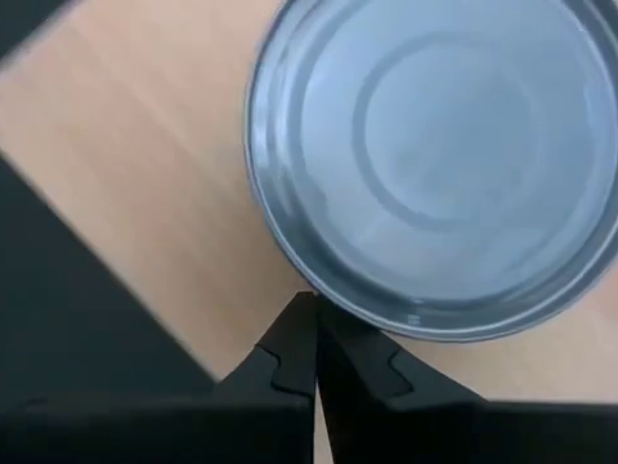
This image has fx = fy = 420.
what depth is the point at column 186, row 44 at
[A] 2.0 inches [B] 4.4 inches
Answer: [B]
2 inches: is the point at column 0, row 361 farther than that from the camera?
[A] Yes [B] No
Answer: [A]
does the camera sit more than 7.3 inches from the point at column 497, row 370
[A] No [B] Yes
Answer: [A]
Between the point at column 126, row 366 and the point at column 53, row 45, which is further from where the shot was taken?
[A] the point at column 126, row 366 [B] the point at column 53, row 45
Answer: [A]
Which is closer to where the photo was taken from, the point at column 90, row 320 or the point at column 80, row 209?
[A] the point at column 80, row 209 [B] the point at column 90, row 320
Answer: [A]
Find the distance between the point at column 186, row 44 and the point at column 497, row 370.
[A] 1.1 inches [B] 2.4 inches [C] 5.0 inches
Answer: [C]
